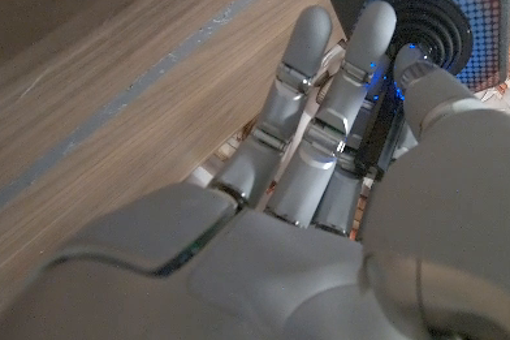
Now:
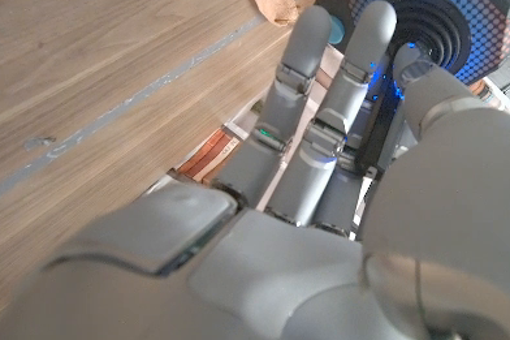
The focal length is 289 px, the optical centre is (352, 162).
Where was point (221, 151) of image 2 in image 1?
hidden
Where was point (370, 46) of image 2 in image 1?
moved
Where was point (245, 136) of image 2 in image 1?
hidden
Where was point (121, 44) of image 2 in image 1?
out of view
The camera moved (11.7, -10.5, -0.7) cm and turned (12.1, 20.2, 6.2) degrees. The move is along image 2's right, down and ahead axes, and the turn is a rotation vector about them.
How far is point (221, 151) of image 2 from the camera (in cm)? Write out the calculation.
Match in image 1: hidden, so can't triangulate
Depth ≈ 64.0 cm
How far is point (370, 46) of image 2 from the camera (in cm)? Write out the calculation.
Match in image 1: it moved, so can't triangulate
Depth ≈ 10.9 cm
